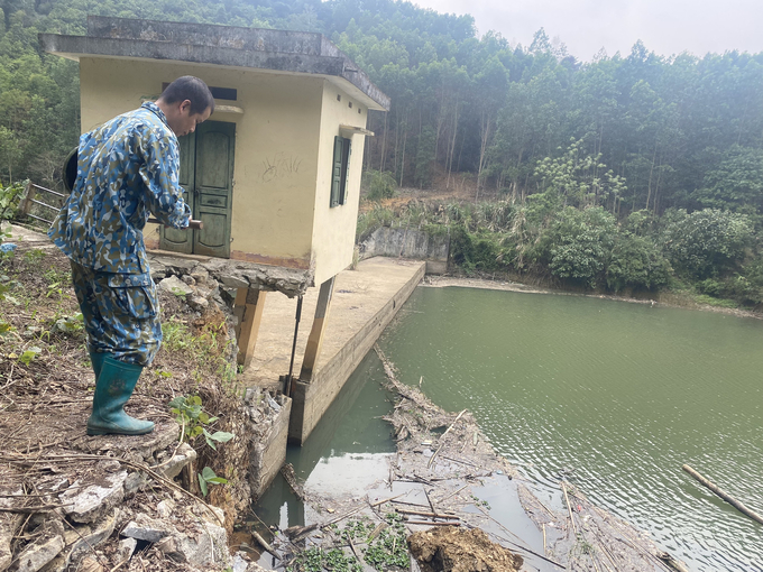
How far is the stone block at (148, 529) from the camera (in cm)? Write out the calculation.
Opposite edges: (120, 533), (177, 530)
Physical span ≈ 24.4 cm
Span in pixels = √((177 - 120)² + (533 - 530)²) = 57 px
Focal length ≈ 520 px
Depth = focal length × physical span / span in pixels = 520 × 24.4 / 57 = 222.6 cm
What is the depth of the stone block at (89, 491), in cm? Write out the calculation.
Opposite edges: (66, 516), (126, 469)
Physical span ≈ 31.4 cm
Span in pixels = √((126 - 66)² + (516 - 469)²) = 76 px
Depth = focal length × physical span / span in pixels = 520 × 31.4 / 76 = 214.8 cm
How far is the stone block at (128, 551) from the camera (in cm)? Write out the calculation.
Opposite edges: (126, 537), (126, 561)
Physical span ≈ 9.5 cm
Span in pixels = 561 - 537 = 24 px
Depth = focal length × physical span / span in pixels = 520 × 9.5 / 24 = 205.8 cm
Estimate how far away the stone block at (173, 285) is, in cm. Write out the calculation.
Opposite edges: (162, 279), (192, 293)
Physical span ≈ 36.0 cm
Span in pixels = √((192 - 162)² + (293 - 279)²) = 33 px
Depth = focal length × physical span / span in pixels = 520 × 36.0 / 33 = 567.3 cm
